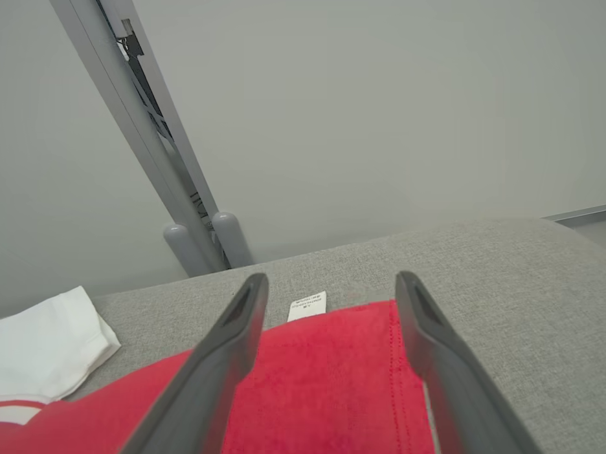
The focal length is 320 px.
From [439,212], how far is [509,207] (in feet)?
0.487

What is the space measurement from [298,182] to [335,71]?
165 millimetres

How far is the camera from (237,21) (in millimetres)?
345

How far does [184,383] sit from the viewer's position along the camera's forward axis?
68 millimetres

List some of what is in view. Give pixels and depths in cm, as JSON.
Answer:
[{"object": "grey metal post", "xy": [158, 156], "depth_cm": 43.7}]

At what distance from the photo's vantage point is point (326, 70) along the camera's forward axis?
15.19 inches

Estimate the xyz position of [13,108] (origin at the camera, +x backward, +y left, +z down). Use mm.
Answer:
(-369, 328, -134)

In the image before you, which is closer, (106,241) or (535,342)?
(535,342)

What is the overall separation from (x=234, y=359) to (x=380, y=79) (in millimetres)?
403

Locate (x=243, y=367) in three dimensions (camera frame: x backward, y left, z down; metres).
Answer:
(-0.083, 0.015, 0.036)

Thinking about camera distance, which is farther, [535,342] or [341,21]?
[341,21]

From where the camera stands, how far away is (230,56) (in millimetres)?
368

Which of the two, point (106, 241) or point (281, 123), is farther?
point (106, 241)

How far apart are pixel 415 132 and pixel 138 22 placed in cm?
36.1

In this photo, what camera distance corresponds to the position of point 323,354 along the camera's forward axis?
0.620 ft

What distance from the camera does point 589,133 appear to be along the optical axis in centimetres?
48.3

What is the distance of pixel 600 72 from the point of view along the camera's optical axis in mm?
415

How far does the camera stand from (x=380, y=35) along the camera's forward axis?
36.5cm
